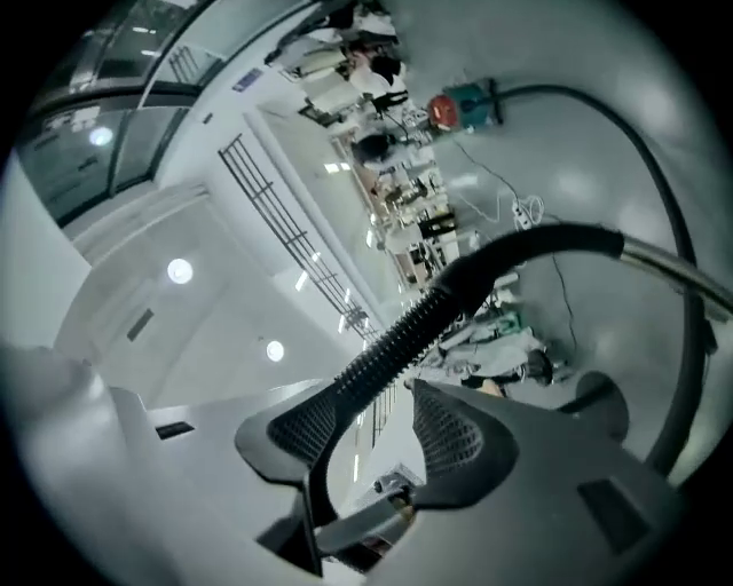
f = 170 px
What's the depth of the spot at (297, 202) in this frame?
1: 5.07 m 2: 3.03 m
2
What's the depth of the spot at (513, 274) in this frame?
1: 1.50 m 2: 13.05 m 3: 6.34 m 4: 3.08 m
1
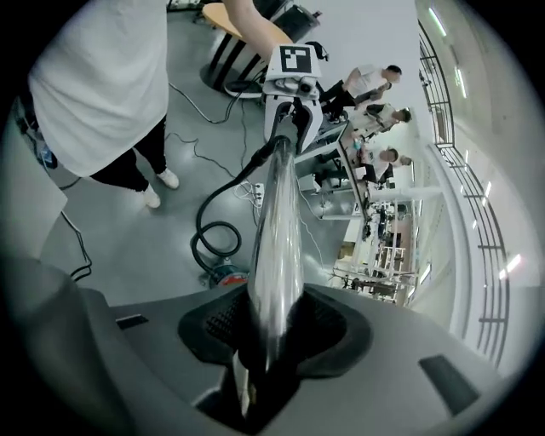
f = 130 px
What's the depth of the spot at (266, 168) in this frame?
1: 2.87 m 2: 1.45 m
2
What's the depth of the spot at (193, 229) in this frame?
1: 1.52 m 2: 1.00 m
2
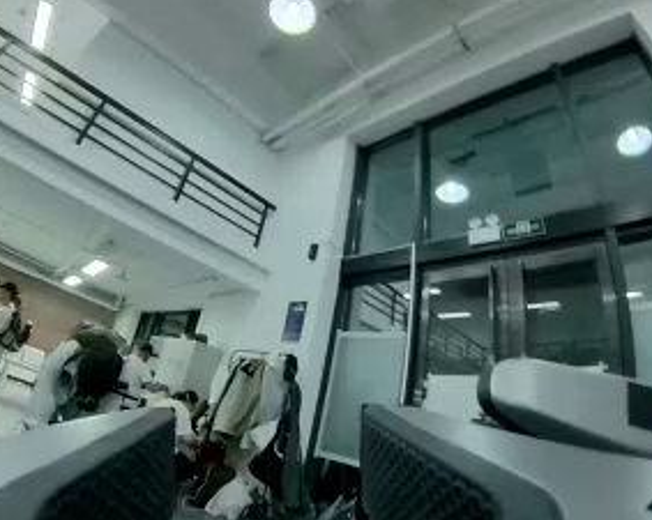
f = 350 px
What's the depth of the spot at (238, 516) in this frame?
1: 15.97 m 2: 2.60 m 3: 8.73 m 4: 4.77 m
2
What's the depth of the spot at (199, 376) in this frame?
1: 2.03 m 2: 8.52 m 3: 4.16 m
3
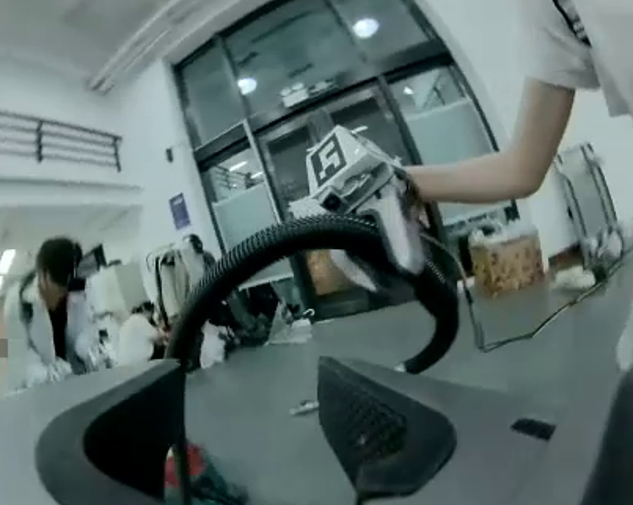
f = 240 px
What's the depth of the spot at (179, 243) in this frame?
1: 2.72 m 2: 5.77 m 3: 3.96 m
1
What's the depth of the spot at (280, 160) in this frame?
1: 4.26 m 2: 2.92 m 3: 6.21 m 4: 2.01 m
2
